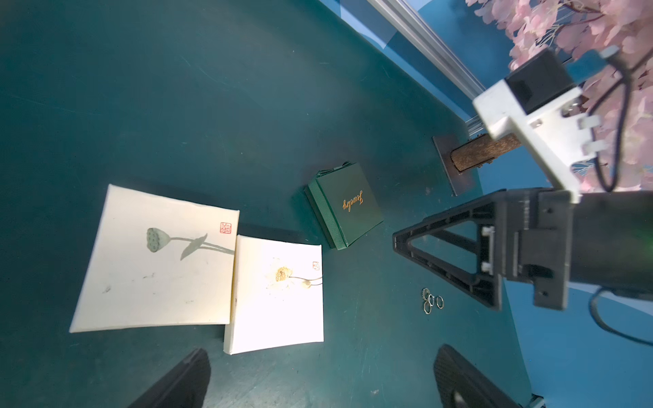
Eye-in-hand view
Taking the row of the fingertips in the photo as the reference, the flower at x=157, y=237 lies above it.
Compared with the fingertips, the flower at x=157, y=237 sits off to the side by 4.6 inches left.
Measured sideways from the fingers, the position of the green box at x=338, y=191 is 0.7 inches right.
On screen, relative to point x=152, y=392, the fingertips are higher.
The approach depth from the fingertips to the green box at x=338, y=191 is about 7.6 inches.
